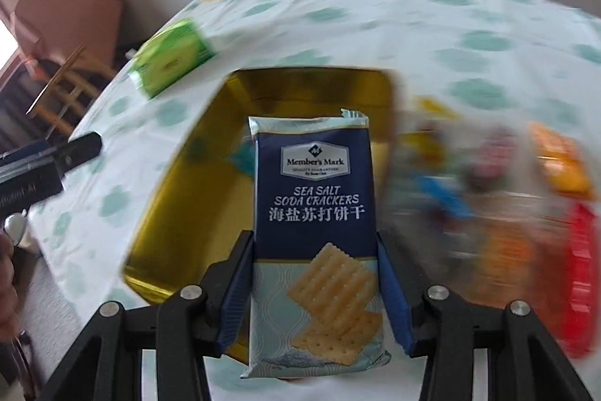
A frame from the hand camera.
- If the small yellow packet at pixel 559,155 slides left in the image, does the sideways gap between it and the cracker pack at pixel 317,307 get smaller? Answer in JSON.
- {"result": "yes"}
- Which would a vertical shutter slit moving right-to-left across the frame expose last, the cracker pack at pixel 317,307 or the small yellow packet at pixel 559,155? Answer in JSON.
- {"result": "the cracker pack"}
